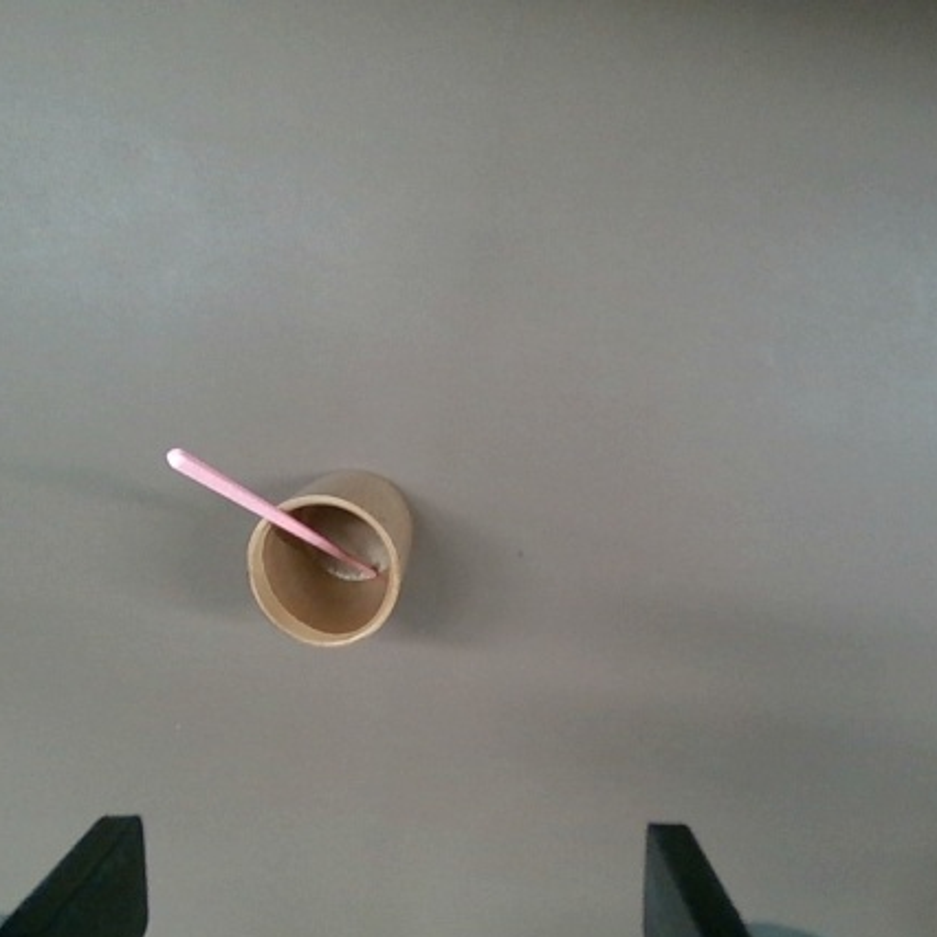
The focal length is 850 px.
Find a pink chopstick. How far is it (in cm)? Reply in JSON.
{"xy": [181, 460], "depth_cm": 35.9}
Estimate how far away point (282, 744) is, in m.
0.601
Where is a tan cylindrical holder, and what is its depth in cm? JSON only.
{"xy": [309, 594], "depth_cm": 50.5}
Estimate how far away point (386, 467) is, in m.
0.563
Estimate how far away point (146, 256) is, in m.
0.539
